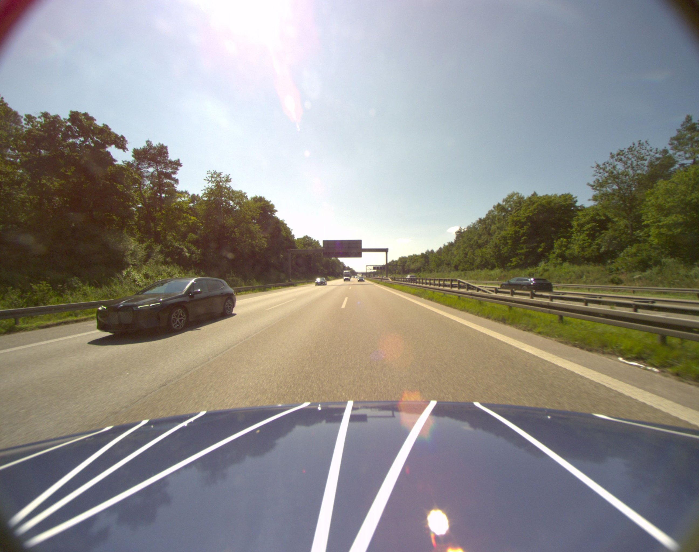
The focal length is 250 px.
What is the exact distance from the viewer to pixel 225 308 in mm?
10167

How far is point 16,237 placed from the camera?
44.1ft

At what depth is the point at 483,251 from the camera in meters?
59.5

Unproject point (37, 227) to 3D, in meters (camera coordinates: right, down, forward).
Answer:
(-19.00, -3.13, 14.90)

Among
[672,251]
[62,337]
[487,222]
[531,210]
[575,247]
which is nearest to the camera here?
[62,337]

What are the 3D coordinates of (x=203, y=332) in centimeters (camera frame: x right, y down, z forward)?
(-480, 174, 798)

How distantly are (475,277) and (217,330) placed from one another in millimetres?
58842

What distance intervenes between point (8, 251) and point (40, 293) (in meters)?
3.96

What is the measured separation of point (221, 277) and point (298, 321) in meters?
27.4

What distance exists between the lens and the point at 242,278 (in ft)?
121

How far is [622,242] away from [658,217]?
606 cm

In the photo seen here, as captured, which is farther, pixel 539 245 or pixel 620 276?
pixel 539 245

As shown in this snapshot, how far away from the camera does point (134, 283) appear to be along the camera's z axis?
18.5m

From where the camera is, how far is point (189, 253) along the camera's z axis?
1140 inches

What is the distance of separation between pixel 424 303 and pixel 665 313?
8.71 m

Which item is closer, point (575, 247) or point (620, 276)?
point (620, 276)

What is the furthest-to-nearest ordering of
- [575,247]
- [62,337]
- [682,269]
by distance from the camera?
[575,247], [682,269], [62,337]

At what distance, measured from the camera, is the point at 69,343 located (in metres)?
7.05

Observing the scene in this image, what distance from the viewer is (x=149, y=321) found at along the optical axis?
698 cm

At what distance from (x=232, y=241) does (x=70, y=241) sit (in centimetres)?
2405

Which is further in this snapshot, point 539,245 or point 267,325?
point 539,245

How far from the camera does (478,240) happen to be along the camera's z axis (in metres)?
66.1

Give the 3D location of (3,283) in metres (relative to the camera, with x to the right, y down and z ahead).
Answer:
(-16.34, 0.22, 11.54)
